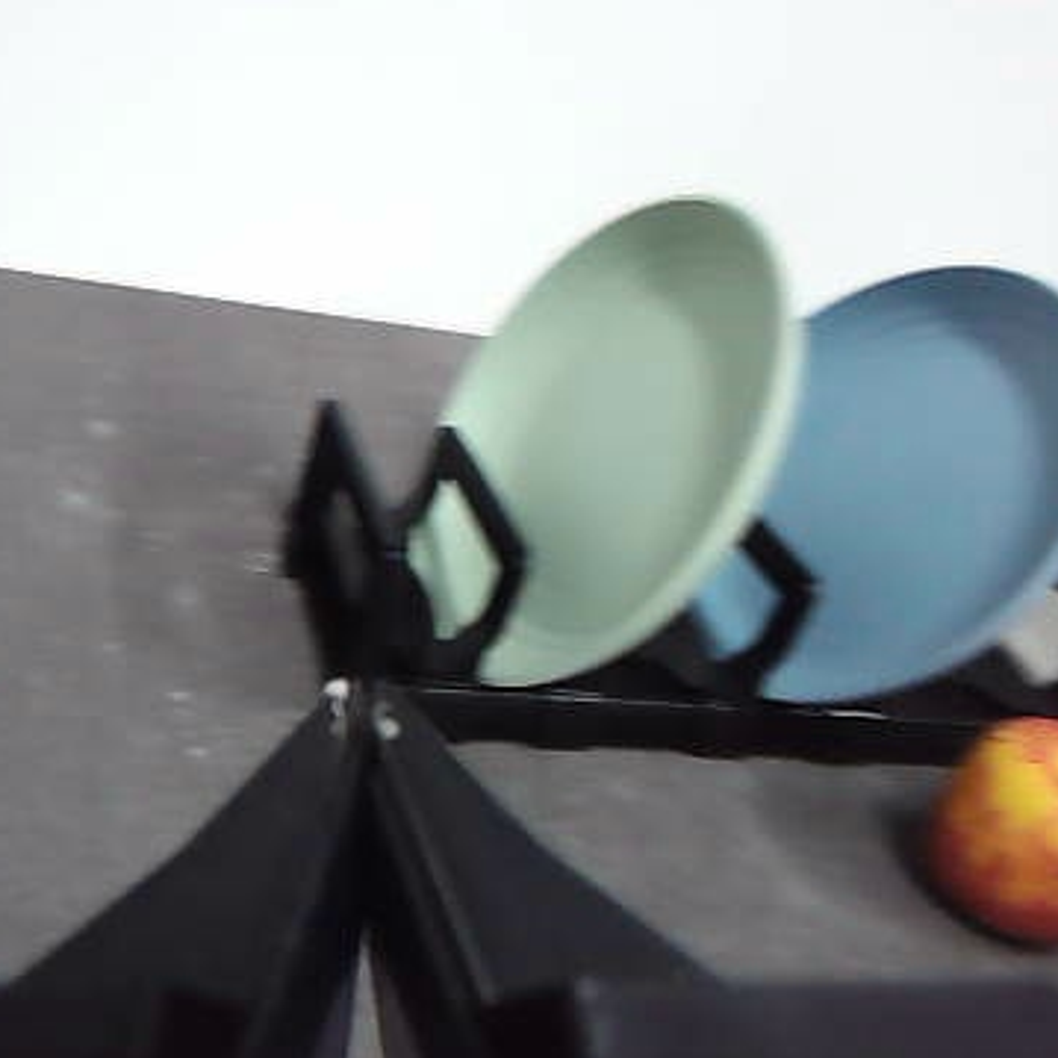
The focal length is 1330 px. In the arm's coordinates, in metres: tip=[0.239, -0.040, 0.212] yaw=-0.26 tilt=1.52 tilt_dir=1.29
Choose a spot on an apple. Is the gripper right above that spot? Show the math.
Apple: pixel (1056, 823)
Going straight down, the gripper lands: below the image
Offset right in the image ≈ 0.266 m
Offset up in the image ≈ 0.240 m
Image right, in the arm's axes = (cos(yaw), sin(yaw)) = (cos(-0.26), sin(-0.26)) = (0.966, -0.257)
Image up, in the arm's axes = (-sin(yaw), cos(yaw)) = (0.257, 0.966)
Move = offset right × image right + offset up × image up = 0.266 × (0.966, -0.257) + 0.240 × (0.257, 0.966) = (0.319, 0.163) m
Target = tip + move = (0.239, -0.040) + (0.319, 0.163) = (0.558, 0.123) m
Length of the move = √(0.319² + 0.163²) = 0.358 m
Lined up (within 0.02 m)? 0.358 ≥ 0.02, so no
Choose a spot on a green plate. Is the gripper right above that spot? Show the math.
Green plate: pixel (623, 411)
Going straight down, the gripper lands: below the image
Offset right in the image ≈ 0.130 m
Offset up in the image ≈ 0.380 m
Image right, in the arm's axes = (cos(yaw), sin(yaw)) = (cos(-0.26), sin(-0.26)) = (0.966, -0.257)
Image up, in the arm's axes = (-sin(yaw), cos(yaw)) = (0.257, 0.966)
Move = offset right × image right + offset up × image up = 0.130 × (0.966, -0.257) + 0.380 × (0.257, 0.966) = (0.223, 0.334) m
Target = tip + move = (0.239, -0.040) + (0.223, 0.334) = (0.462, 0.294) m
Length of the move = √(0.223² + 0.334²) = 0.402 m
Lined up (within 0.02 m)? 0.402 ≥ 0.02, so no
